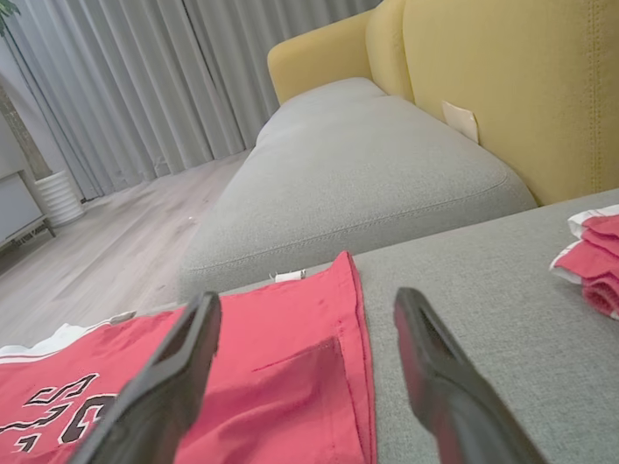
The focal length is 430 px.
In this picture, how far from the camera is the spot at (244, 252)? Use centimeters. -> 65.0
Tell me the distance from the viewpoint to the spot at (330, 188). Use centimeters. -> 71.3
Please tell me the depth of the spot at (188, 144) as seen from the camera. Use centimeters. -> 385.8
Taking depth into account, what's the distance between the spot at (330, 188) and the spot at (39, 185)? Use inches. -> 123.7
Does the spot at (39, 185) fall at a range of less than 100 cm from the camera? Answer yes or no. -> no
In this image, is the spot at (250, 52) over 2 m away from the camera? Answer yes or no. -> yes
